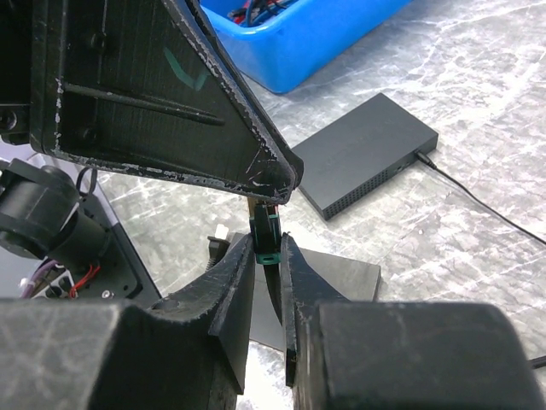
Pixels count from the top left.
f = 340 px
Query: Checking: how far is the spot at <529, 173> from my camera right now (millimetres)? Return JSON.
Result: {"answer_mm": 346}
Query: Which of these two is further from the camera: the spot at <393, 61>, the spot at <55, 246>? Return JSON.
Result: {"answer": "spot at <393, 61>"}
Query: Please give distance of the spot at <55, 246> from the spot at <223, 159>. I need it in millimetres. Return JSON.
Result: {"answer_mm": 345}
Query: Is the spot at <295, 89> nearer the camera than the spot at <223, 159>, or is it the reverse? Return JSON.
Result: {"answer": "spot at <223, 159>"}
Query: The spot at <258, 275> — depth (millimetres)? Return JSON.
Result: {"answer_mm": 348}
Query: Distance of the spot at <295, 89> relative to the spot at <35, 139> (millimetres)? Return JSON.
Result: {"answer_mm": 448}
